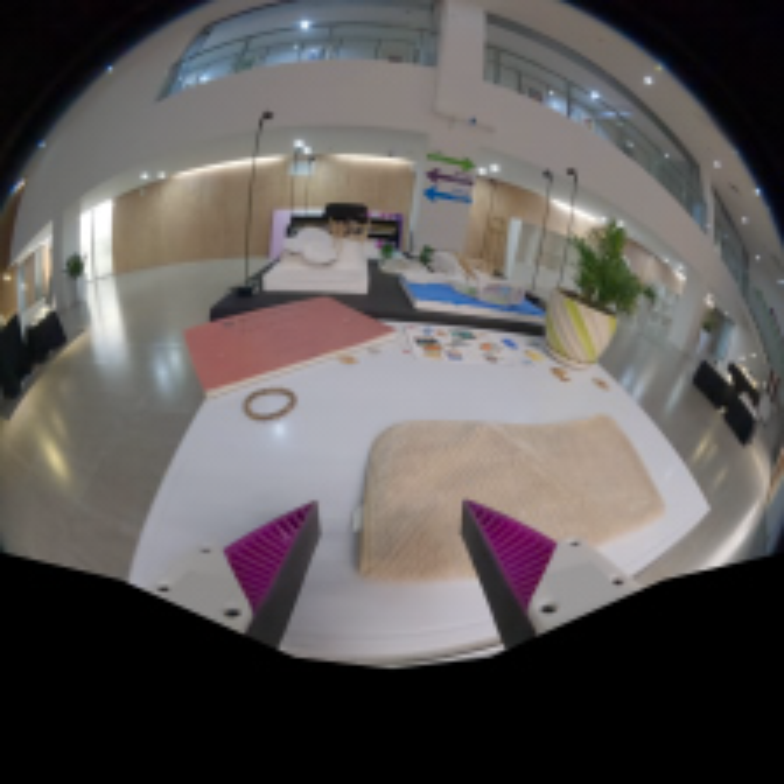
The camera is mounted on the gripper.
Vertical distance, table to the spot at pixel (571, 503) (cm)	1.7
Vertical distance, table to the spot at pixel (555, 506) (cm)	1.6
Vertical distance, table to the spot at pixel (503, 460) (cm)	1.7
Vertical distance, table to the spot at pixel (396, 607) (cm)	0.0
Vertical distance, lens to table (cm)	24.7
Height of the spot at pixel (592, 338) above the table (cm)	9.0
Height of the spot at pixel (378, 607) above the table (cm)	0.0
